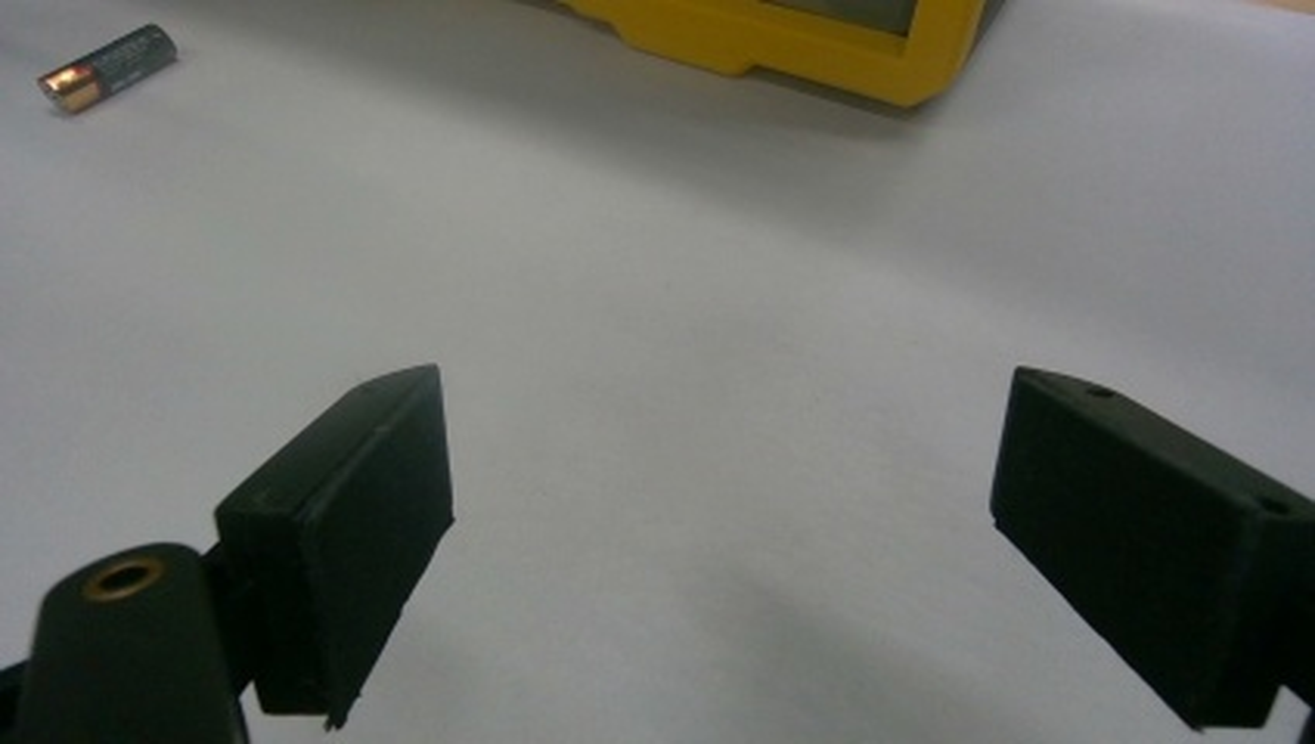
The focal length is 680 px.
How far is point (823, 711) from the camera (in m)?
0.13
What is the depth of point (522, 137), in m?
0.24
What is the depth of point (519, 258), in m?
0.20
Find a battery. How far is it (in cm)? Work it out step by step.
Pixel: (110, 63)
Opposite edges: (50, 101), (169, 41)
Span in pixels = sqrt((169 - 50)**2 + (101 - 41)**2) = 133 px
Actual span ~ 4.9 cm
Depth = focal length * actual span / span in pixels = 680 * 4.9 / 133 = 25.1 cm
